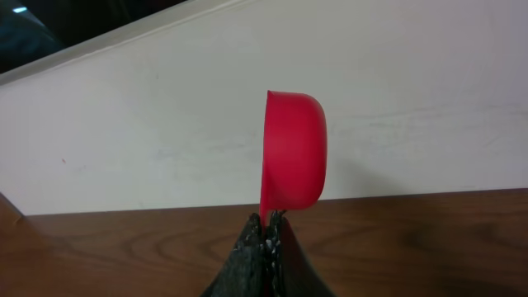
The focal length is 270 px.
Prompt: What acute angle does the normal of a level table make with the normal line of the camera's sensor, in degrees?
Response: 60

